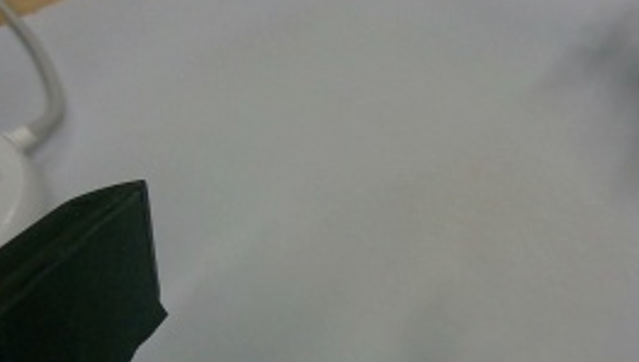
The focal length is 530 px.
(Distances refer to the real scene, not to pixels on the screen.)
distance between point [110, 23] and point [496, 338] = 32.5 centimetres.
distance from camera to point [528, 295] = 24.1 centimetres.
distance from camera to point [501, 168] = 29.6 centimetres.
point [112, 139] depth value = 30.3 centimetres.
nearer to lens (point [397, 127] / point [110, 23]) = Point [397, 127].
point [385, 341] depth from viewpoint = 22.5 centimetres.
